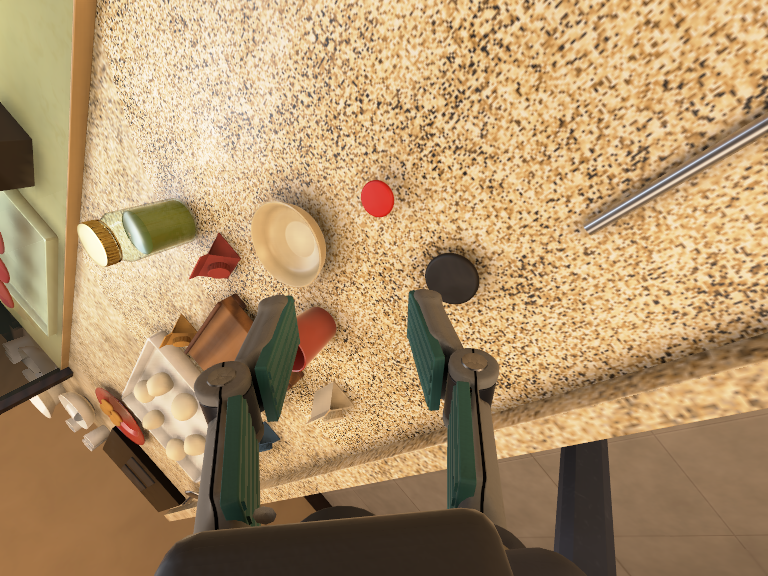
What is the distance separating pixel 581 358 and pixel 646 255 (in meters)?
0.11

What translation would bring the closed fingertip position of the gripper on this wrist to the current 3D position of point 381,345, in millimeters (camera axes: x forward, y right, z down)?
(318, 9, 59)

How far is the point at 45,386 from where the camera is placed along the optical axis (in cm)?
125.1

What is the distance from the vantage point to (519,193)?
293 millimetres

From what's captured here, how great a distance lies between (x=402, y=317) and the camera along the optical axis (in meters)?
0.41

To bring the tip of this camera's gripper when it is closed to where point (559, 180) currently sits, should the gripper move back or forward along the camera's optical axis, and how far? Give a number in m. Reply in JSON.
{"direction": "forward", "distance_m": 0.140}

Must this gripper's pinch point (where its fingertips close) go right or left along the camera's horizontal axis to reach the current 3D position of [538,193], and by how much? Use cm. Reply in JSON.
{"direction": "right", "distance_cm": 14.4}

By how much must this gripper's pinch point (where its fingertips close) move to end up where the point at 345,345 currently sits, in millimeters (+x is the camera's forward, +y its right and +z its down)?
(353, -44, 65)

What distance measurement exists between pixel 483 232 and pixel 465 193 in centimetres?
4.1

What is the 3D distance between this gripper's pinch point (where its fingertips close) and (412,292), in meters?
0.03

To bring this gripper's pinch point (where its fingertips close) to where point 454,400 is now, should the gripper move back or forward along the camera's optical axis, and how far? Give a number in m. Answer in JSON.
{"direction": "back", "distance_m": 0.043}

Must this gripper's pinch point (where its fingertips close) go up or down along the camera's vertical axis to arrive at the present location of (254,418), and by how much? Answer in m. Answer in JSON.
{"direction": "down", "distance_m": 0.021}

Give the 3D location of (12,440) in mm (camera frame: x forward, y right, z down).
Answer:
(1957, -2169, 890)

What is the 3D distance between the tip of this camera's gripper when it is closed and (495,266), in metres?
0.23

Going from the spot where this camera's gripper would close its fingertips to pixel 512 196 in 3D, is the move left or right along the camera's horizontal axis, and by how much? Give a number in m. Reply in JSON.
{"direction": "right", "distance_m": 0.126}

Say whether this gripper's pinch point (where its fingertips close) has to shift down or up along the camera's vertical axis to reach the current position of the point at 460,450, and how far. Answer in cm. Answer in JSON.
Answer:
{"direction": "down", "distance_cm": 1.8}

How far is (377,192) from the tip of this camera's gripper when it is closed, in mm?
215

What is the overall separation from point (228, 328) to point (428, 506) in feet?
7.25

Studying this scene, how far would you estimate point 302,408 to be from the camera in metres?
0.62

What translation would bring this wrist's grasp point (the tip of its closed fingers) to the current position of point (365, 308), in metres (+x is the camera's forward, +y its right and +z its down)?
(0.303, -0.012, 0.008)
